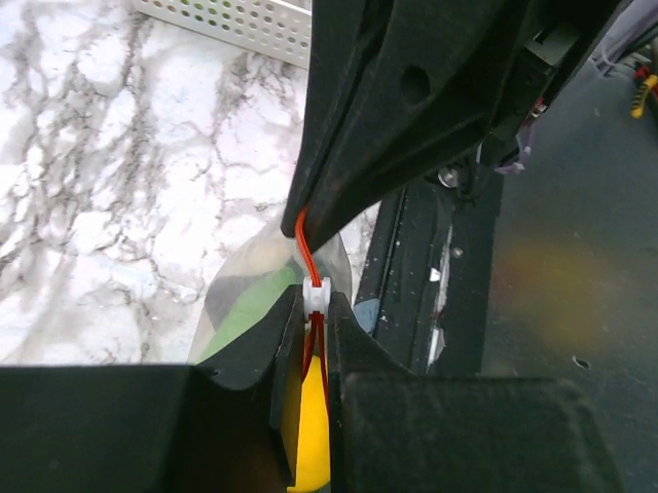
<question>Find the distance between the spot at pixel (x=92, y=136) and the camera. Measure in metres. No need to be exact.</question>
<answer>0.39 m.</answer>
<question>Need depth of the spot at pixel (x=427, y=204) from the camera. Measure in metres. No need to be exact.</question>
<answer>0.48 m.</answer>
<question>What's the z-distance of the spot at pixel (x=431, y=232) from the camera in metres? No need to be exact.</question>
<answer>0.47 m.</answer>
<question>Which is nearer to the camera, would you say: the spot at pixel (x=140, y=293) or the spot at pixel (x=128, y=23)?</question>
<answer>The spot at pixel (x=140, y=293).</answer>
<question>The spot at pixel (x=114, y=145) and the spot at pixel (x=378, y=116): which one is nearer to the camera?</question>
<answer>The spot at pixel (x=378, y=116).</answer>
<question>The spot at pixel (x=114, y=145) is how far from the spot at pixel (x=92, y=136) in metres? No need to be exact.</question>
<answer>0.02 m.</answer>
